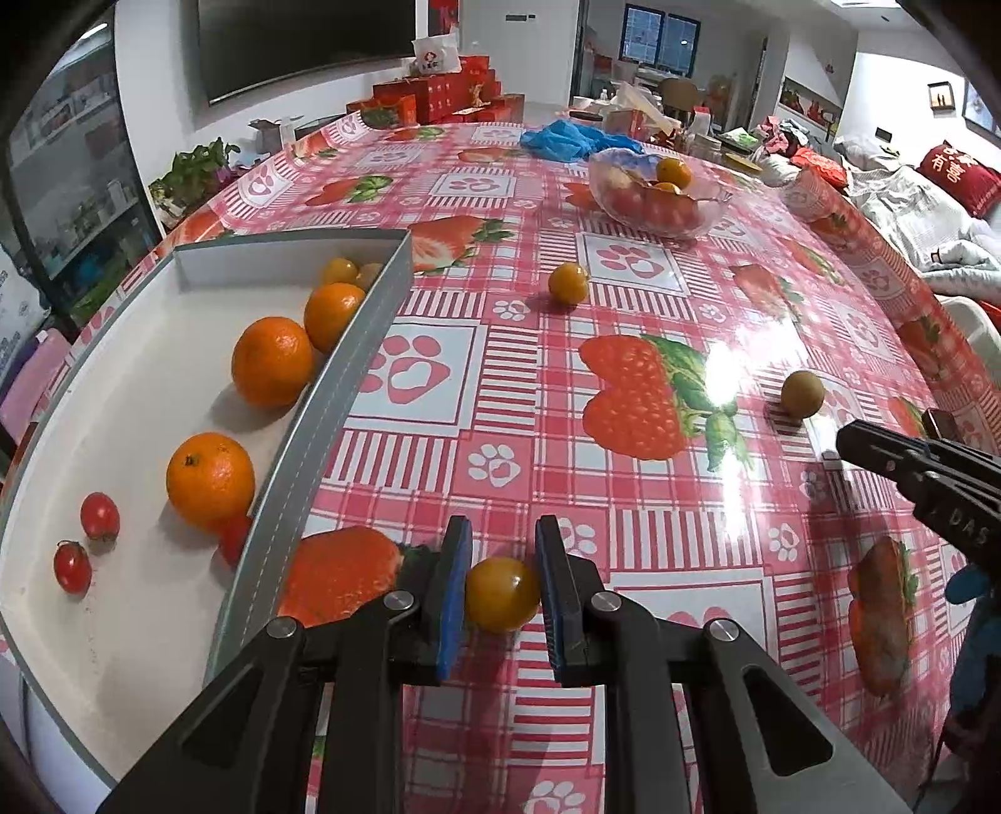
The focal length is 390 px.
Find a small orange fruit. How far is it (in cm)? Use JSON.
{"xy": [568, 283], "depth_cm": 19.6}
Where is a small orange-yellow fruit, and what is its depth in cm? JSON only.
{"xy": [503, 592], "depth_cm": 10.1}
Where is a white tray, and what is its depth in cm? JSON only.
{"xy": [330, 388], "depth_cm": 13.3}
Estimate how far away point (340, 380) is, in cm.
14.1
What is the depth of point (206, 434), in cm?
11.3
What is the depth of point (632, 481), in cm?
14.8
